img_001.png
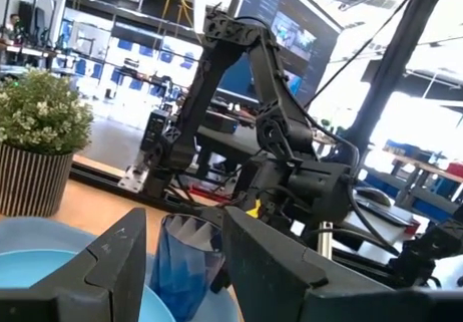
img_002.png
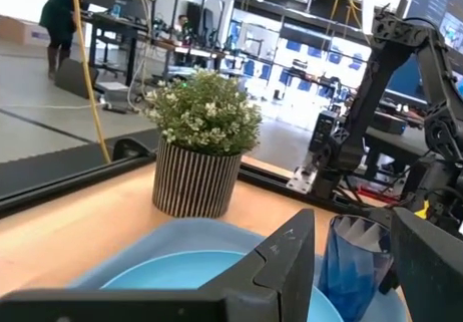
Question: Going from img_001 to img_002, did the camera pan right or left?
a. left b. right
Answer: a

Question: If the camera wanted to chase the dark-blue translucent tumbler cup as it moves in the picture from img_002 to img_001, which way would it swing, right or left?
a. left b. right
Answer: a

